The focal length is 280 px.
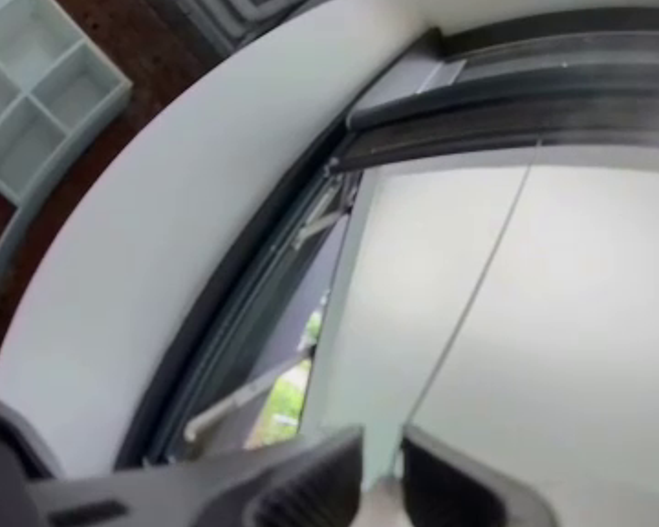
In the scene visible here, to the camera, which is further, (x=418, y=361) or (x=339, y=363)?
(x=339, y=363)

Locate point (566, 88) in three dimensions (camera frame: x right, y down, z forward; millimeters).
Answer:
(329, -271, 280)

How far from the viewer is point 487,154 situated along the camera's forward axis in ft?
1.518

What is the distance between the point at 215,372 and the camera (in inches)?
17.25

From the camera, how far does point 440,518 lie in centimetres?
6.4

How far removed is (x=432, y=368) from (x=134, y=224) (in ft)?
1.793

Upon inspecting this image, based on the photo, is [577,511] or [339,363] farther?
[339,363]

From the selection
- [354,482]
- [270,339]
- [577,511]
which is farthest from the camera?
[270,339]

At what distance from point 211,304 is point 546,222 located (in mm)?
580

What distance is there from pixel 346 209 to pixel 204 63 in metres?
1.562

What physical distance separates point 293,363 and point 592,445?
548 mm

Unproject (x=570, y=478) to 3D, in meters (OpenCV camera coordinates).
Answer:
(0.324, 0.298, 0.222)

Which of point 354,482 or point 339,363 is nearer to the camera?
point 354,482

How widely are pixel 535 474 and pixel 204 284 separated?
632 mm

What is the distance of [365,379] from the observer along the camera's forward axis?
0.518m

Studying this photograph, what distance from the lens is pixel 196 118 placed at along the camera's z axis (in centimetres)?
45.3

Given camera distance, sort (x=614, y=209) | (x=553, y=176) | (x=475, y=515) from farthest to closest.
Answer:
(x=553, y=176)
(x=614, y=209)
(x=475, y=515)

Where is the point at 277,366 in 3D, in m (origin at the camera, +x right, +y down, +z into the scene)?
(-0.111, 0.209, 0.543)

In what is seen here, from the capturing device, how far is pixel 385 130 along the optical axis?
54.7cm

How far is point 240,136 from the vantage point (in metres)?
0.513

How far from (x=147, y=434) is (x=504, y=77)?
83.0 centimetres

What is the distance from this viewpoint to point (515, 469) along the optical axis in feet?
0.920

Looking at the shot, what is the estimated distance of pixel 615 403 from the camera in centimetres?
21.6
